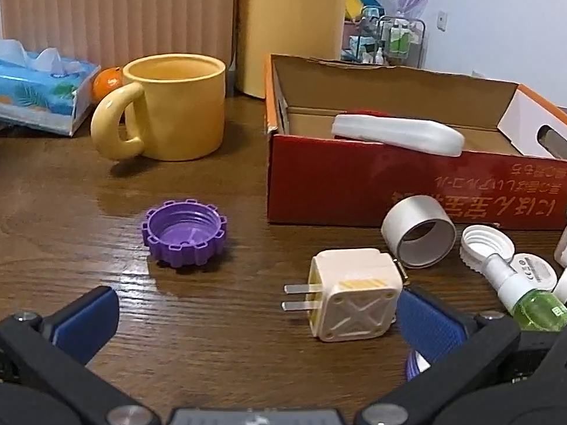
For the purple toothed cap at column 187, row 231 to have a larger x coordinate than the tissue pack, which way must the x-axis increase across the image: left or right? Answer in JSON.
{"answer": "right"}
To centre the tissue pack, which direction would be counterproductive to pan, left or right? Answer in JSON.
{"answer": "right"}
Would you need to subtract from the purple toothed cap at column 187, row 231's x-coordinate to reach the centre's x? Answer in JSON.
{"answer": "no"}
